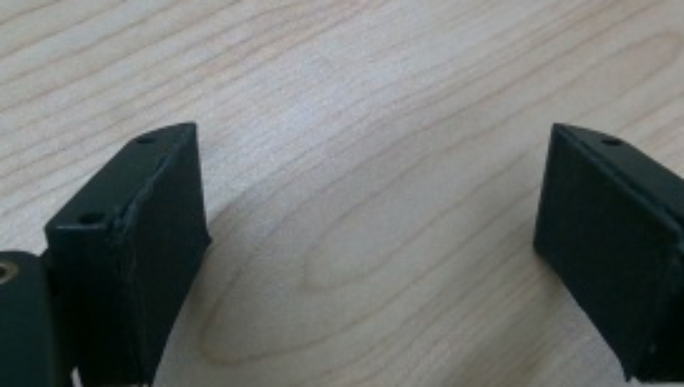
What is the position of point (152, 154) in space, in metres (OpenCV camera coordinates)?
(-0.029, -0.006, 0.083)

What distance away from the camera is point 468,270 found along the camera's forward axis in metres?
0.105

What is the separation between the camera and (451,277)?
0.104 meters

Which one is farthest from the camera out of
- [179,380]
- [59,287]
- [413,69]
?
[413,69]

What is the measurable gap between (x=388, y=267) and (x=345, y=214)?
0.013 meters

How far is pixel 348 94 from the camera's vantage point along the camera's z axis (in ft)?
0.395

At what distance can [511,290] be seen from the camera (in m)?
0.103

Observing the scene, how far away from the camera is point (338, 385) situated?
9.6cm

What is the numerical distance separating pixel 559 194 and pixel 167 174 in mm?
63

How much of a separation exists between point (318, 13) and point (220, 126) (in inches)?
1.48

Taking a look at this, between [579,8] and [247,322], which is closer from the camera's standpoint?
[247,322]

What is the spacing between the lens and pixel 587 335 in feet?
0.328

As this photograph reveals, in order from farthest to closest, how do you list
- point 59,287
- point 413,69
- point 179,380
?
point 413,69 > point 179,380 > point 59,287

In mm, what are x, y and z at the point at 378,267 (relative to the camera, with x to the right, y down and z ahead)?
(7, 14, 105)

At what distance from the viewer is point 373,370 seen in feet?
0.318

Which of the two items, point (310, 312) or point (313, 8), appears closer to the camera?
point (310, 312)

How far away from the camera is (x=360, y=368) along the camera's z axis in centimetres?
9.7

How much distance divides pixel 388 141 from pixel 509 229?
0.100ft

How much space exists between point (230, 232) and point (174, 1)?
6.1 cm

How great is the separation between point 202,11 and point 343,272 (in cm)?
7.1

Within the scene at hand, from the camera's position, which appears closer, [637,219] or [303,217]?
[637,219]

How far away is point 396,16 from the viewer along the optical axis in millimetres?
130

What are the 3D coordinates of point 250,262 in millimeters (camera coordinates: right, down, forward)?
(-17, 13, 104)
